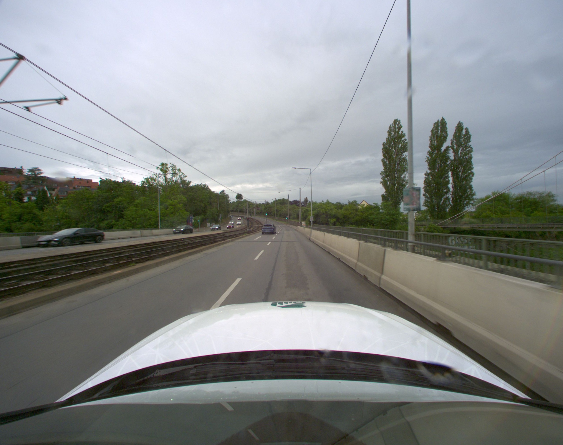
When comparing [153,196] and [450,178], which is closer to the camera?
[450,178]

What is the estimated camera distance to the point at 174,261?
8589 millimetres

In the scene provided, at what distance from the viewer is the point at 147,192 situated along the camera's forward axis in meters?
59.2

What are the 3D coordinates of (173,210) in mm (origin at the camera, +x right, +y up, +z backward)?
(-25273, 2421, -47733)

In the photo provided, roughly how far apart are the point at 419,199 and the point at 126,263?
11.1 meters

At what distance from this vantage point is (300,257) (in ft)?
29.3

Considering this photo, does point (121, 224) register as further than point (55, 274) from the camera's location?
Yes

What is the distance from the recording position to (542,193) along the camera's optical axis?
55628 mm

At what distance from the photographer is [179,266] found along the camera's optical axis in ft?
24.6

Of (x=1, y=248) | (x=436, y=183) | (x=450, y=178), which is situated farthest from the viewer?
(x=436, y=183)

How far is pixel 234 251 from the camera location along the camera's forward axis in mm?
11442

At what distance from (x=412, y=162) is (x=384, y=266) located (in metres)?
4.37

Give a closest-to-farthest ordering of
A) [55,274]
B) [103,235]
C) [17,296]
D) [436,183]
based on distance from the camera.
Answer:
[17,296]
[55,274]
[103,235]
[436,183]

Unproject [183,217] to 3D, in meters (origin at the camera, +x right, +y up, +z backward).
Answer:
(-22.93, 0.90, -47.57)

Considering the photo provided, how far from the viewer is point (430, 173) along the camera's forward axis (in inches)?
2100

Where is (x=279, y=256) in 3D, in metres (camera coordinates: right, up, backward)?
(-0.26, -1.55, -9.50)

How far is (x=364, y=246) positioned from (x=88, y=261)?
11.6 metres

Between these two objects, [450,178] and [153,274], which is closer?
[153,274]

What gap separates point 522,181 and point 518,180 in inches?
225

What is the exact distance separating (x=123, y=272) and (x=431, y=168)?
6332 centimetres

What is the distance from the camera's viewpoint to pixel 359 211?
5066 cm

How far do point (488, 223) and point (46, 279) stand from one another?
63960mm

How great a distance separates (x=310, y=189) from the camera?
36223mm
